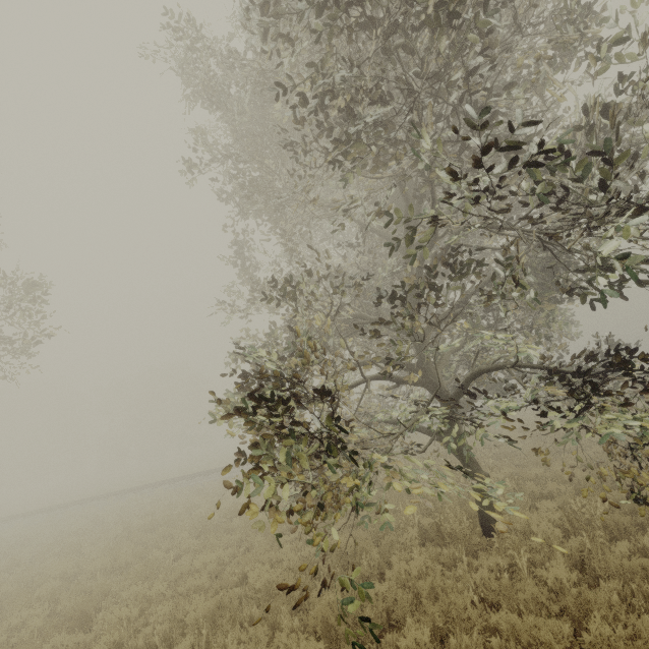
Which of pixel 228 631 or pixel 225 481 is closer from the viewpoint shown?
pixel 225 481

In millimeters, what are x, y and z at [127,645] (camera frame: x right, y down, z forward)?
(-3646, 5944, 6034)

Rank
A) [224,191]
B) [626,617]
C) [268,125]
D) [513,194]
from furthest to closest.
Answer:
[224,191] → [268,125] → [626,617] → [513,194]

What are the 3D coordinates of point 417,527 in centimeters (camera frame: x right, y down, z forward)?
(223, 485, 778)

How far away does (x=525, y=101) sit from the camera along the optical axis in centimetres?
543

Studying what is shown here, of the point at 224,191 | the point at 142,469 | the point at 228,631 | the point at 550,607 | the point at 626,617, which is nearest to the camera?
the point at 626,617

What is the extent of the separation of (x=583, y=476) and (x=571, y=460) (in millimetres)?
2305

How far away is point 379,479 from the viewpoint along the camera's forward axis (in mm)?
13182

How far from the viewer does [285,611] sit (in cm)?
587

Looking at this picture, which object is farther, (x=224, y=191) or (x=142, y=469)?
(x=142, y=469)

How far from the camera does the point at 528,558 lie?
6146 mm

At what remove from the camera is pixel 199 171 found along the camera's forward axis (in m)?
9.23

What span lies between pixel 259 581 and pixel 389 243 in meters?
7.30

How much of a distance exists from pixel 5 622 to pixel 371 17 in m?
13.4

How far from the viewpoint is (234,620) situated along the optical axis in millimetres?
5986

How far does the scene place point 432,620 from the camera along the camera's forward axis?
5064 millimetres

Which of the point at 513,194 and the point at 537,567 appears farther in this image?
the point at 537,567

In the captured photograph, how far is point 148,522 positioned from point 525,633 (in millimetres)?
15610

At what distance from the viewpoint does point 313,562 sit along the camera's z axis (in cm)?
801

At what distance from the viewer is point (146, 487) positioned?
24.2 m

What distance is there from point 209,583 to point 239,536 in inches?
119

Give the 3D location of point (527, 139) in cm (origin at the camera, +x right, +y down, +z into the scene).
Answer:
(333, -303, 533)
